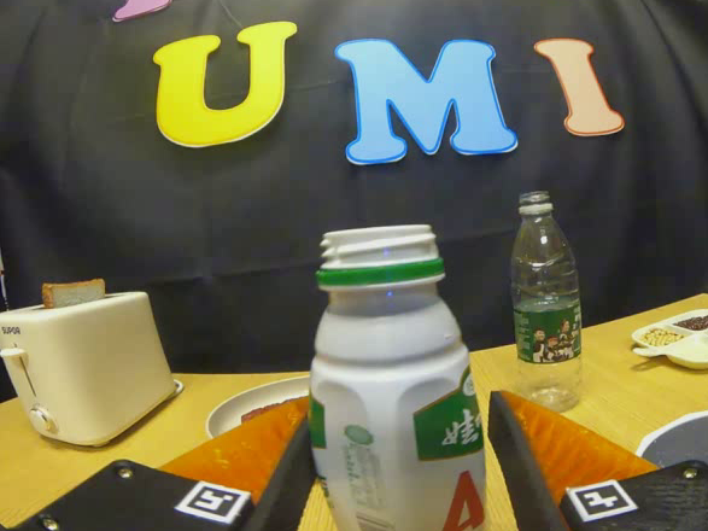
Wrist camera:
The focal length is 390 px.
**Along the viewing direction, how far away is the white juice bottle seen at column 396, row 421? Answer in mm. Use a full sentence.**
The z-distance from the camera to the white juice bottle seen at column 396, row 421 is 101 millimeters.

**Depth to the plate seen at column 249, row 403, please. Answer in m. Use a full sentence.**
In camera coordinates, the plate seen at column 249, row 403 has a depth of 0.308 meters.

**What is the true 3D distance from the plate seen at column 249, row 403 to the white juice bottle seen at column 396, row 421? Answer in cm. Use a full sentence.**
The distance separating the plate seen at column 249, row 403 and the white juice bottle seen at column 396, row 421 is roughly 24.4 centimeters.

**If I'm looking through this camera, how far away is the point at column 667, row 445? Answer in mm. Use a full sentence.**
The z-distance from the camera to the point at column 667, row 445 is 97 millimeters.

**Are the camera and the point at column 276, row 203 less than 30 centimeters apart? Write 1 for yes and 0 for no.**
0

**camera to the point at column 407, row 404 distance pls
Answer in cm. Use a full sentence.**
From where the picture was taken, the point at column 407, row 404 is about 10.2 centimeters away.

